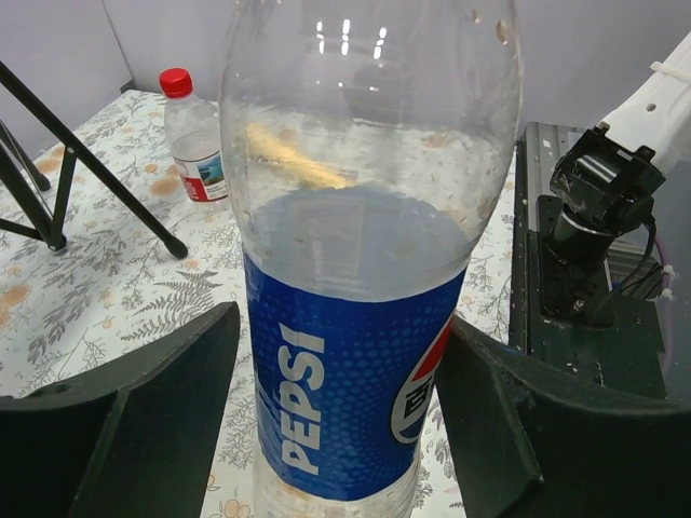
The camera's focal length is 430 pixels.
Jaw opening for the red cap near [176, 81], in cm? 3.1 centimeters
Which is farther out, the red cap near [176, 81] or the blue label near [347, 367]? the red cap
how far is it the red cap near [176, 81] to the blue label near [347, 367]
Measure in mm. 427 millimeters
